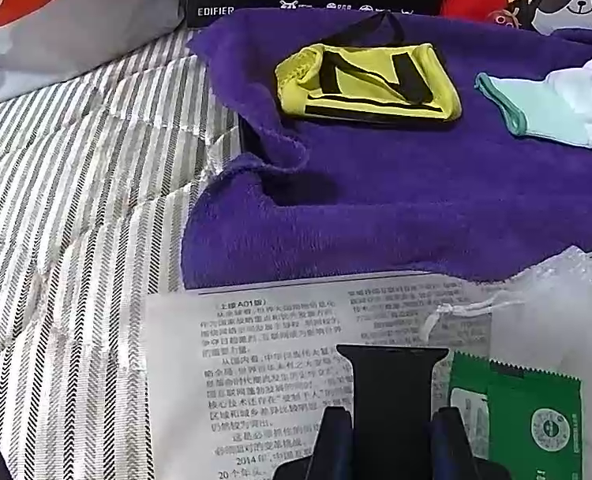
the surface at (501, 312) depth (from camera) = 0.180 meters
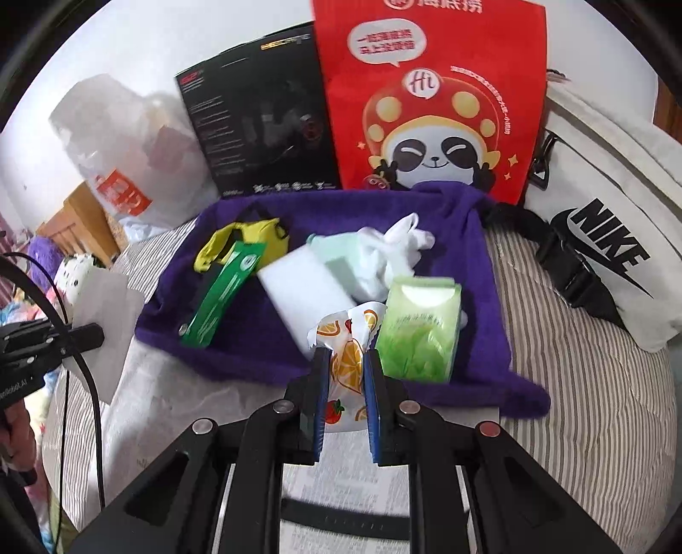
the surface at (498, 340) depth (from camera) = 0.155 meters
